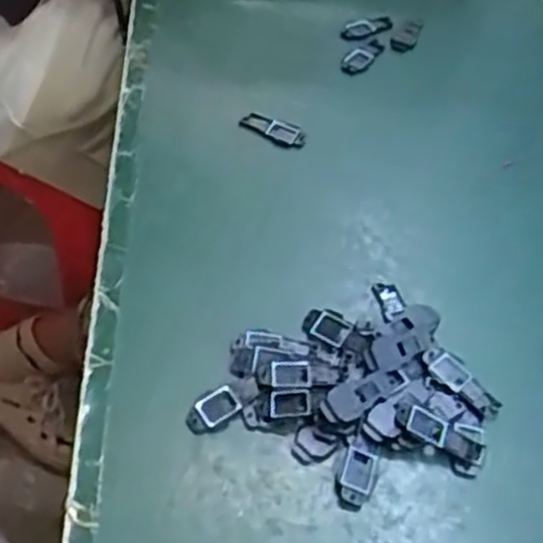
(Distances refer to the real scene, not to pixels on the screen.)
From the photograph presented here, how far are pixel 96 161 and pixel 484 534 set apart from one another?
1.892 ft

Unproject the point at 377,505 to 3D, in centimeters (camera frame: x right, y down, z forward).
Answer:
(4.4, 9.8, 34.0)

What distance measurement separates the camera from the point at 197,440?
1.155ft

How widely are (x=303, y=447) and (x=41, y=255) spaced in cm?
93.1

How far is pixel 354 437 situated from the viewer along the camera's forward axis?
0.351 metres

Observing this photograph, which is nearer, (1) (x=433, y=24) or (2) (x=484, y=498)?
(2) (x=484, y=498)

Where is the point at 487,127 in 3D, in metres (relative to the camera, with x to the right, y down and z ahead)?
(0.135, -0.090, 0.499)

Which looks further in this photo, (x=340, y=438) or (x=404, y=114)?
(x=404, y=114)

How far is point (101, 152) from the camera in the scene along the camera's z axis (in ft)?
2.591

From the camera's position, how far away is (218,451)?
349mm

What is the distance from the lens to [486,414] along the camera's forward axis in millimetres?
369

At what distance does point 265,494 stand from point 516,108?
30.0 cm

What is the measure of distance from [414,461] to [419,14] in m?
0.322

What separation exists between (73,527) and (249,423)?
0.279 feet

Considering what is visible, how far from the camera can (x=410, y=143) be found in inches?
19.87

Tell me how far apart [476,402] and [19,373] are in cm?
75.4

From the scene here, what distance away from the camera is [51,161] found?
0.808 m

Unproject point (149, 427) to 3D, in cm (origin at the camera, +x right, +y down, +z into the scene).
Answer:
(-5.4, 6.9, 35.8)

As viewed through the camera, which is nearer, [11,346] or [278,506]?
[278,506]

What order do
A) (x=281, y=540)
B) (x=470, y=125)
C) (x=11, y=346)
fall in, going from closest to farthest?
(x=281, y=540) < (x=470, y=125) < (x=11, y=346)

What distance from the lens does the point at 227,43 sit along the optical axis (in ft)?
1.680

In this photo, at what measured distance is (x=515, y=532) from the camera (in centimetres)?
34.2

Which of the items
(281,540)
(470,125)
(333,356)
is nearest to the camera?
(281,540)
